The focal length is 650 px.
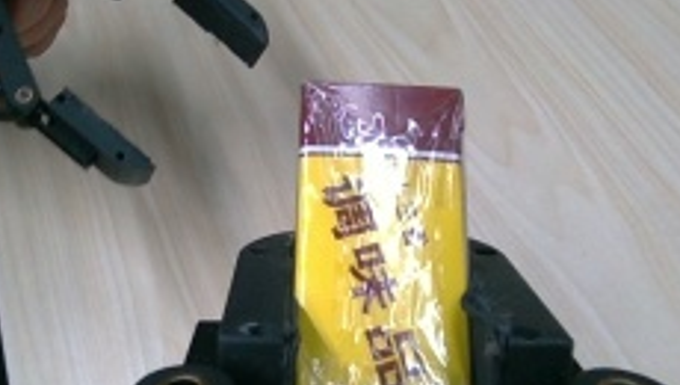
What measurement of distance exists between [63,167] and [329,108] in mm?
259

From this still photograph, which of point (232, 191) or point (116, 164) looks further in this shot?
point (232, 191)

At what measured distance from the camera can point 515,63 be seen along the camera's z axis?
0.327m

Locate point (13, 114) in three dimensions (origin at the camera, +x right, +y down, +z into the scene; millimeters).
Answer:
(-111, -27, 213)

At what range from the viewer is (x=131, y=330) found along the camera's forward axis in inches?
10.53

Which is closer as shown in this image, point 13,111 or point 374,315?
point 374,315

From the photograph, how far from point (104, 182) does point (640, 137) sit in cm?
25.1

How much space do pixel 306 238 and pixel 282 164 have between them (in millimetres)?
218

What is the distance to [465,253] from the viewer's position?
0.092 metres

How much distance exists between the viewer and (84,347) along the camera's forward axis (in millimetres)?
265

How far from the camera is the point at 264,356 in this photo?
0.074 m

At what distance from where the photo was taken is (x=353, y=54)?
0.343 m

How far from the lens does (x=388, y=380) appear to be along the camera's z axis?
0.272ft

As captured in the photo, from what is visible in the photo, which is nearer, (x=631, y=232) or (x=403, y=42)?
(x=631, y=232)

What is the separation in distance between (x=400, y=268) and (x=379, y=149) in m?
0.019

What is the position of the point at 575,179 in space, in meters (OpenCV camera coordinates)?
(0.102, -0.005, 0.287)

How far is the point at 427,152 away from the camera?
97mm

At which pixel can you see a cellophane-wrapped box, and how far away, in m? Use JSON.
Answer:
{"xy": [385, 324], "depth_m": 0.086}
